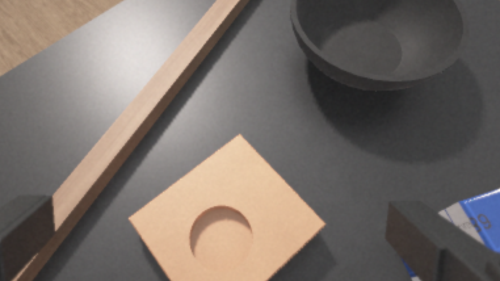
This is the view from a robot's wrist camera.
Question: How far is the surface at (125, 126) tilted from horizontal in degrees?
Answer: 0

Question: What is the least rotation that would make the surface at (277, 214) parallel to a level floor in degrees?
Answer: 0

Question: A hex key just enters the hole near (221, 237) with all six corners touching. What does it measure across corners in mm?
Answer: 27

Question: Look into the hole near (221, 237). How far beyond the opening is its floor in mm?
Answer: 6

